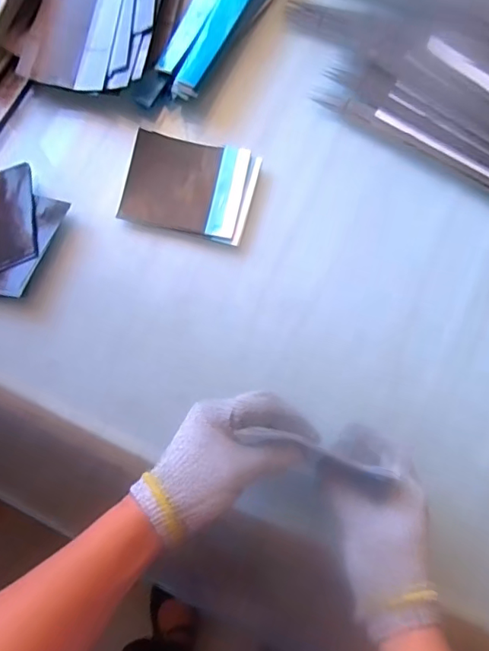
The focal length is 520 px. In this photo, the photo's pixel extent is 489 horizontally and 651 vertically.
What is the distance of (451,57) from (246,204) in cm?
28.0

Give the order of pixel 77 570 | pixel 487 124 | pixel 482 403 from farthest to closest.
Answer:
pixel 487 124
pixel 482 403
pixel 77 570

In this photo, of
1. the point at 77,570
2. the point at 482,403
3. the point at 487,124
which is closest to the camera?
the point at 77,570

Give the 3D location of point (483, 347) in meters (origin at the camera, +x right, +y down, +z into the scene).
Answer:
(0.233, 0.021, 0.514)

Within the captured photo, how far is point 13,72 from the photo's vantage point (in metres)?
0.595

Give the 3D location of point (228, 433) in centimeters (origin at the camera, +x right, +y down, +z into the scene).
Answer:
(-1.2, 7.8, 37.6)

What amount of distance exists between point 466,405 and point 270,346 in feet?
0.639

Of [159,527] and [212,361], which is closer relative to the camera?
[159,527]

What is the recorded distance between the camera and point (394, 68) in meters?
0.590

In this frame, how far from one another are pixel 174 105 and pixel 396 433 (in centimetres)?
42.7

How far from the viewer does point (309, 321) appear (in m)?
0.527

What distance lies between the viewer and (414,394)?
50.3cm

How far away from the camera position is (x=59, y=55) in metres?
0.590

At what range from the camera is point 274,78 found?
0.600m

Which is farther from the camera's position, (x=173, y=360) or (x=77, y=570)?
(x=173, y=360)

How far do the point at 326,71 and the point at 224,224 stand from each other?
222 mm

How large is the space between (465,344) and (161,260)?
12.42 inches

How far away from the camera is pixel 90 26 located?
0.600 m

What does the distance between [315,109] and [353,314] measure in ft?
0.782

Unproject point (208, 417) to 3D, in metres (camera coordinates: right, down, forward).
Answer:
(-0.026, 0.067, 0.380)

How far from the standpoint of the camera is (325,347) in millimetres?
521

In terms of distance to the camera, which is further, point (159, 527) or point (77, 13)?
point (77, 13)

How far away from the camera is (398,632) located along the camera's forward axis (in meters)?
0.338
